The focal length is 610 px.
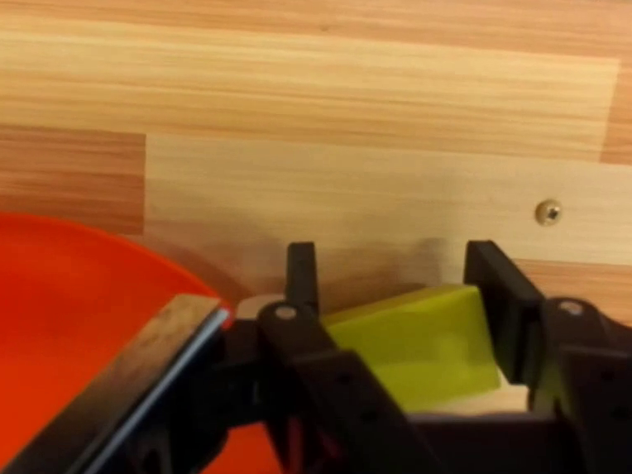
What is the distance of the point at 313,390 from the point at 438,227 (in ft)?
0.351

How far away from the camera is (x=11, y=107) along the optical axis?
0.567 ft

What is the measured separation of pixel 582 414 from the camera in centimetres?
9.0

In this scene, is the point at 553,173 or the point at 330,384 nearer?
the point at 330,384

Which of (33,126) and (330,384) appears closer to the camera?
(330,384)

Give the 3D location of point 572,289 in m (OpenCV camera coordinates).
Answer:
(0.082, 0.017, 0.197)

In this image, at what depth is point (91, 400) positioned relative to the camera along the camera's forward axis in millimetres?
97

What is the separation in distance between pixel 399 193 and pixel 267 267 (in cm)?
4.7

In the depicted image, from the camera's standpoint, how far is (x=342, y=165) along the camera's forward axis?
0.602 feet

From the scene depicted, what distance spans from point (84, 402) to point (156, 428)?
1.3cm

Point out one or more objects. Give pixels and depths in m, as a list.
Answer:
- yellow block [428, 346]: 0.160 m

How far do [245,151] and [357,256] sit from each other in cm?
4.8

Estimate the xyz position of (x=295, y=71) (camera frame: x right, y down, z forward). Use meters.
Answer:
(-0.006, -0.048, 0.175)

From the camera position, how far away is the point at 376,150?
18.3cm

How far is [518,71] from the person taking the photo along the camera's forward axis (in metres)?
0.178

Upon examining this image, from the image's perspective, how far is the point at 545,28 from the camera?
175 mm

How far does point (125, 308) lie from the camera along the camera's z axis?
181 mm

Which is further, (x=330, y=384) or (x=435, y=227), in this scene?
(x=435, y=227)
